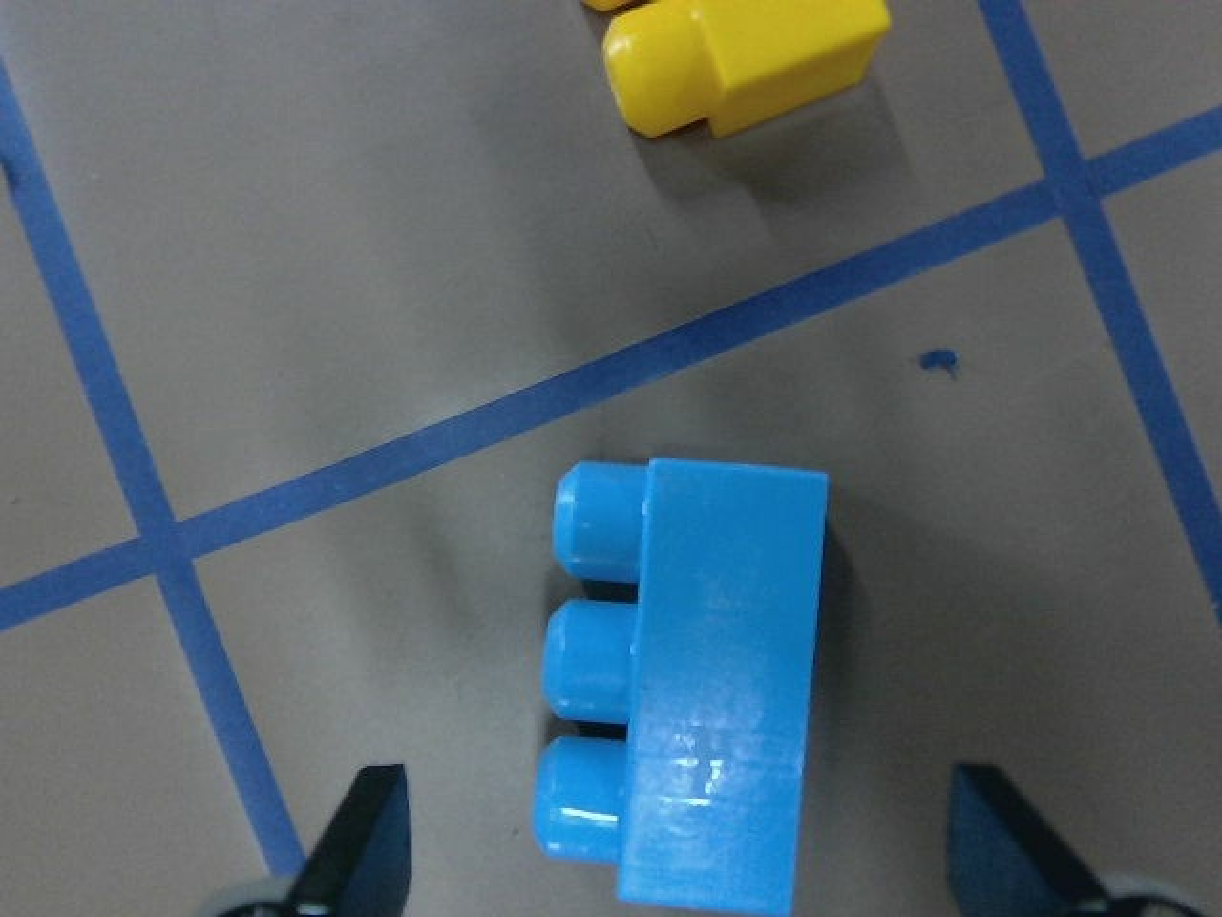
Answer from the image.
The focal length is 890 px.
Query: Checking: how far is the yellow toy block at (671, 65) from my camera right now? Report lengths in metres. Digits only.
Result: 0.190
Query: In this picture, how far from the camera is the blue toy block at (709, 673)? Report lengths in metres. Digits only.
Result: 0.184
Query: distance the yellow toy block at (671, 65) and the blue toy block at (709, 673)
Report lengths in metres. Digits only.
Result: 0.130
